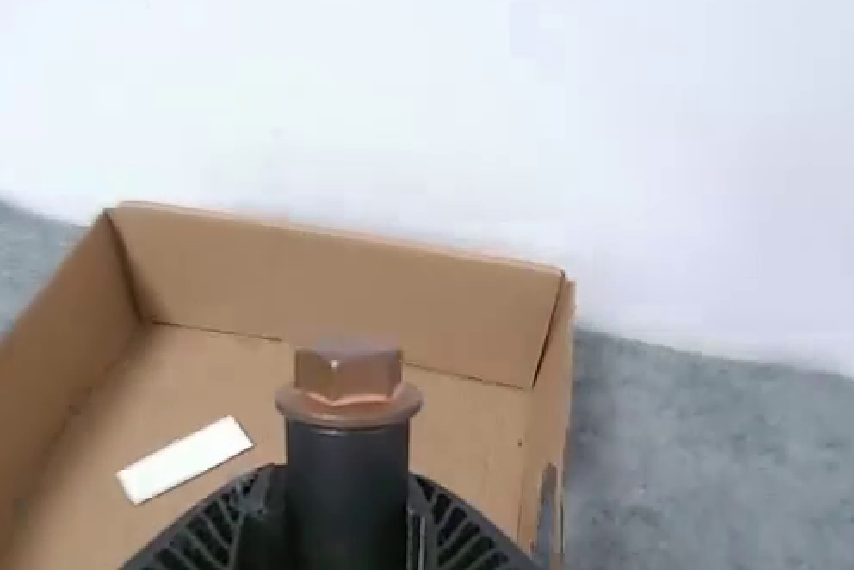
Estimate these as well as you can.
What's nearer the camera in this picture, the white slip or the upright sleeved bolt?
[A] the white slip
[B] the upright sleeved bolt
B
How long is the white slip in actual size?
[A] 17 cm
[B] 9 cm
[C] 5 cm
C
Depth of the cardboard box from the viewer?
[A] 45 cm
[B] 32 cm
B
